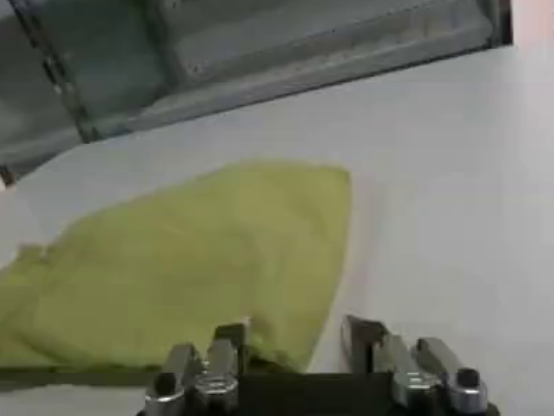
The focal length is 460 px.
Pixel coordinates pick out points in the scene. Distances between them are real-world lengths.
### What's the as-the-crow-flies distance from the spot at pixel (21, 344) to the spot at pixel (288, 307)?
Somewhere around 17.2 cm.

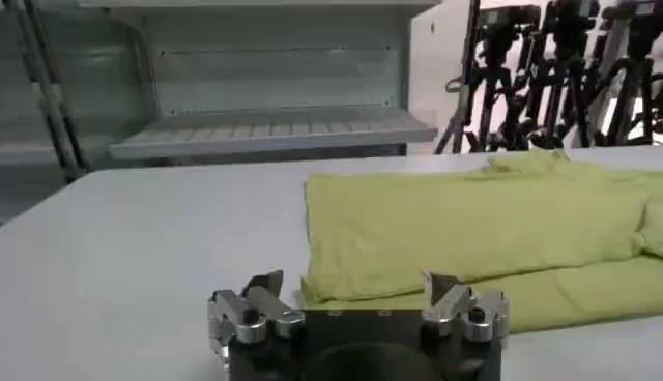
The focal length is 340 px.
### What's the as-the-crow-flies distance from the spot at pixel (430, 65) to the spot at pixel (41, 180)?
Somewhere around 148.1 cm.

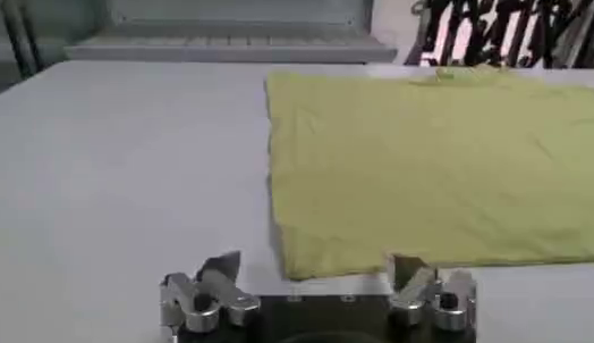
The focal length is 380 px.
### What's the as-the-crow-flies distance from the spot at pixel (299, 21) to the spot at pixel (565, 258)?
Somewhere around 126.1 cm.

